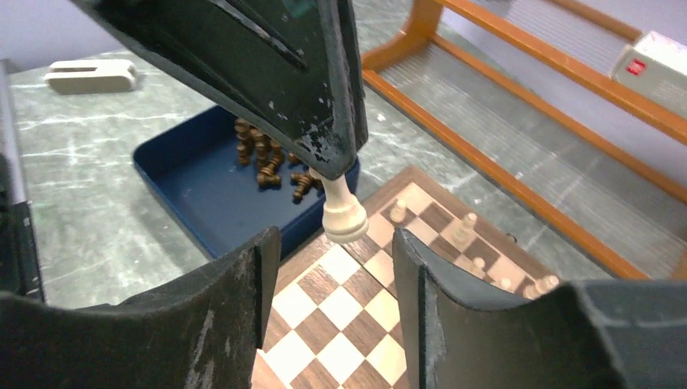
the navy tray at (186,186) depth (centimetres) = 41.5
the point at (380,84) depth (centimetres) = 52.6
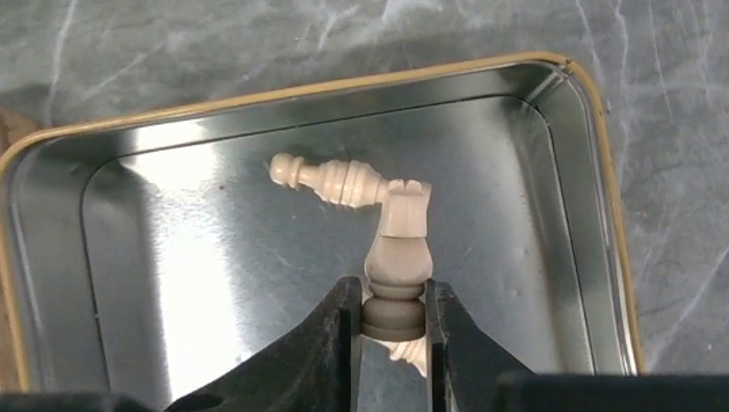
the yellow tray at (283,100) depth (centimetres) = 18.5
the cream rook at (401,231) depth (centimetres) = 14.6
